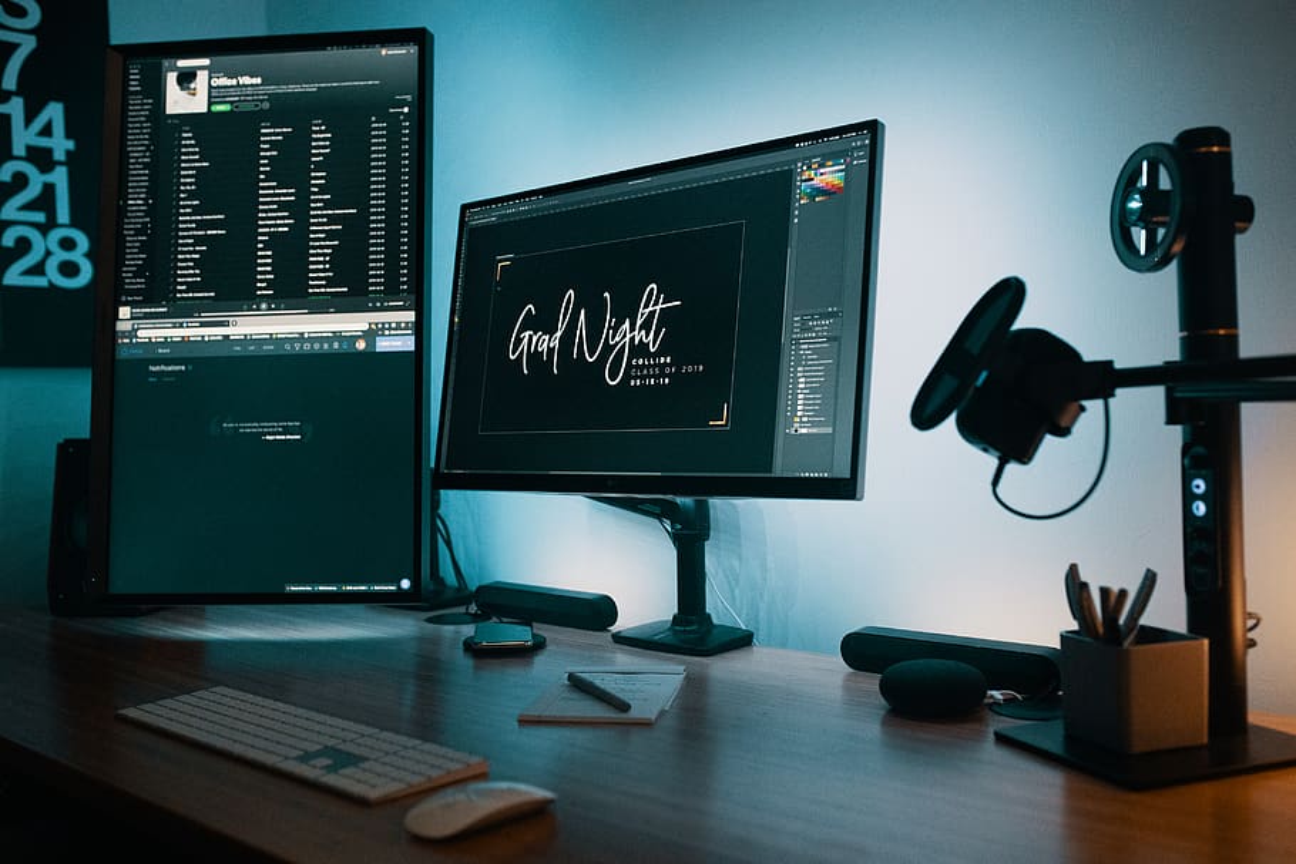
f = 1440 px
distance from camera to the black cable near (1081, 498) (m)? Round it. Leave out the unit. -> 1.0
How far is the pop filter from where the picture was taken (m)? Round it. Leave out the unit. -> 0.9
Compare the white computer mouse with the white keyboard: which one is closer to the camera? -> white computer mouse
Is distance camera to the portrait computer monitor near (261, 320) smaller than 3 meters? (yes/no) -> Yes
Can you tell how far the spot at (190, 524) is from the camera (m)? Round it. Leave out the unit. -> 1.4
